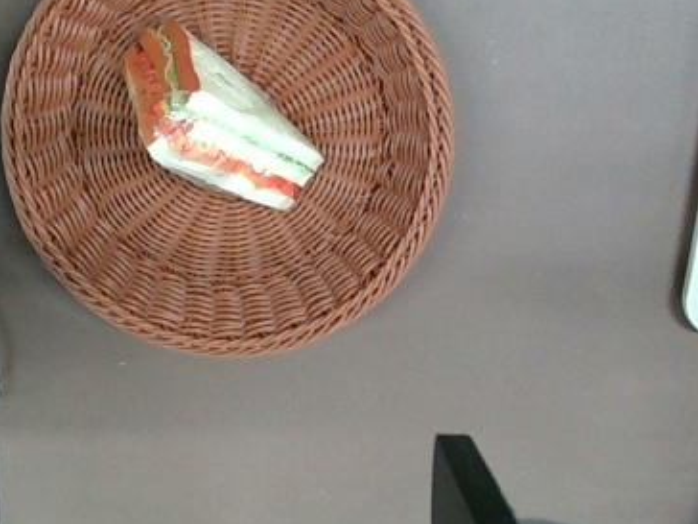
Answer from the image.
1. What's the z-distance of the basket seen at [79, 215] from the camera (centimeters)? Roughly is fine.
51
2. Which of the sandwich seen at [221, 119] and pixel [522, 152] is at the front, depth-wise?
sandwich seen at [221, 119]
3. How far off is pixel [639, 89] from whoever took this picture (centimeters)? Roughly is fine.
55
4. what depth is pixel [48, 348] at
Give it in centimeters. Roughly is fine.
56
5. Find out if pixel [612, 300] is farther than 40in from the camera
No
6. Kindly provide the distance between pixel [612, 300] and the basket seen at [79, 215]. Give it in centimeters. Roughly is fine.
41
